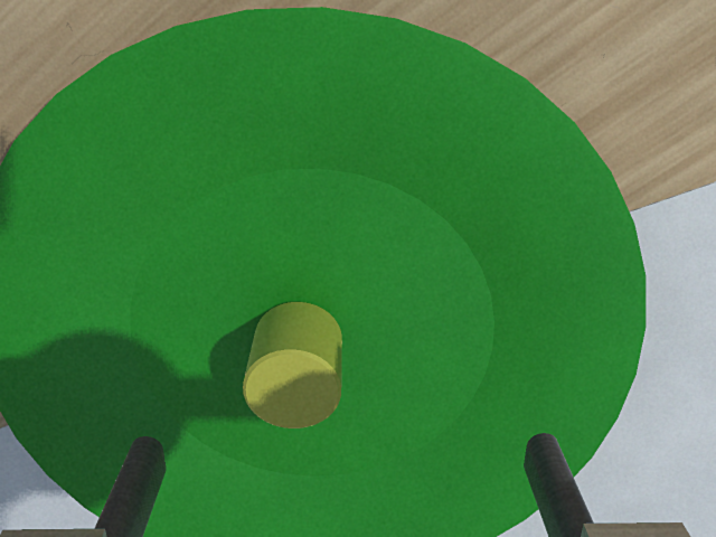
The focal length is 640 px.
1. Need depth of the cylinder at (294, 366) from the camera. Tell me briefly.
Seen from the camera, the cylinder at (294, 366) lies at a depth of 20.2 cm.
2. Depth order question: does the plate at (336, 215) come after pixel (213, 48) going away from the camera?
yes
3. What's the camera depth reading for pixel (495, 338)? Tell me briefly.
In camera coordinates, pixel (495, 338) has a depth of 23.6 cm.
4. Pixel (264, 207) is how far from the camera? Tell me briefly.
Relative to the camera, pixel (264, 207) sits at a depth of 21.1 cm.
5. i need the depth for pixel (688, 376)
Tell me briefly.
From the lens, pixel (688, 376) is about 25.0 cm away.
6. Work out whether pixel (367, 517) or pixel (97, 282) is the more distant one. Tell me briefly.
Of pixel (367, 517) and pixel (97, 282), the camera is farther from pixel (367, 517).
7. For this image, determine the depth of pixel (441, 319). Tell me briefly.
From the lens, pixel (441, 319) is about 23.2 cm away.
